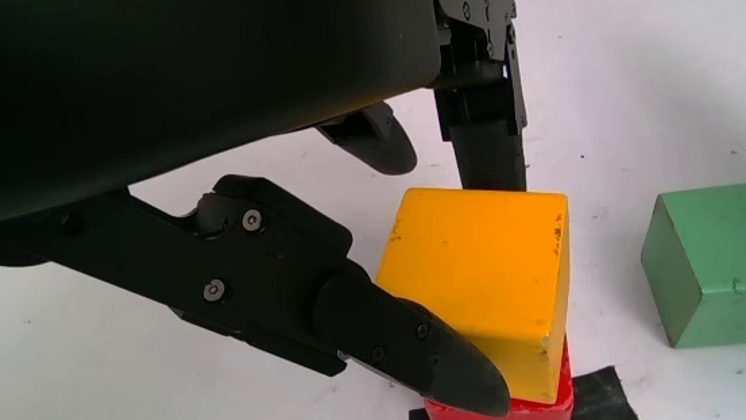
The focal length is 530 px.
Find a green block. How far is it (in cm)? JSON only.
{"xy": [735, 254], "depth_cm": 19.8}
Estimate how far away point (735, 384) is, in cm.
21.6
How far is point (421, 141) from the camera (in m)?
0.311
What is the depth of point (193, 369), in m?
0.239
